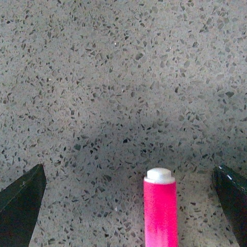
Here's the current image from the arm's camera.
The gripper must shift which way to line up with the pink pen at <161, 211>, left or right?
Right
